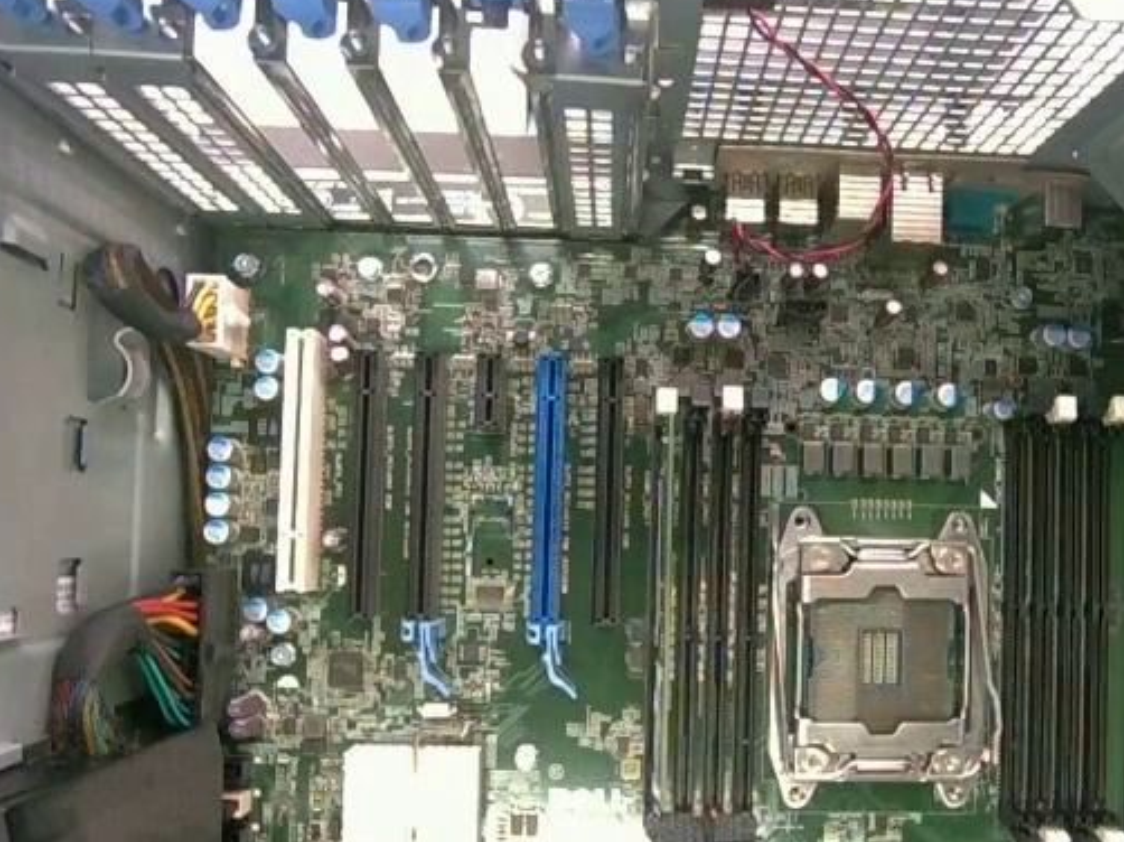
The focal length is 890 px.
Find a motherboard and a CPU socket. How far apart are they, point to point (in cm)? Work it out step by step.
Motherboard: at (619, 543), depth ≈ 30.3 cm
CPU socket: at (881, 677), depth ≈ 30.5 cm
Offset in the image plane ≈ 10.2 cm
Depth offset = 30.5 − 30.3 = 0.2 cm
Total distance = √(offset in the image plane² + depth offset²) = √(10.2² + 0.2²) = 10.2 cm
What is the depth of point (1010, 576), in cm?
30.9
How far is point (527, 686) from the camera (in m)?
0.30
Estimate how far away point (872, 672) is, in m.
0.30
